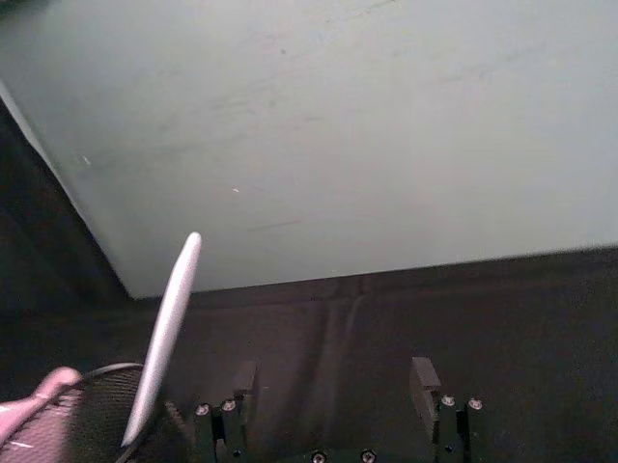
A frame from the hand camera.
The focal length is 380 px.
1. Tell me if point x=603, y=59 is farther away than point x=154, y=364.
yes
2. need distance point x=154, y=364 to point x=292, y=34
It comes to 0.57 metres.
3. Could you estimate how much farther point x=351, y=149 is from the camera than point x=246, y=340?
Approximately 0.29 metres.
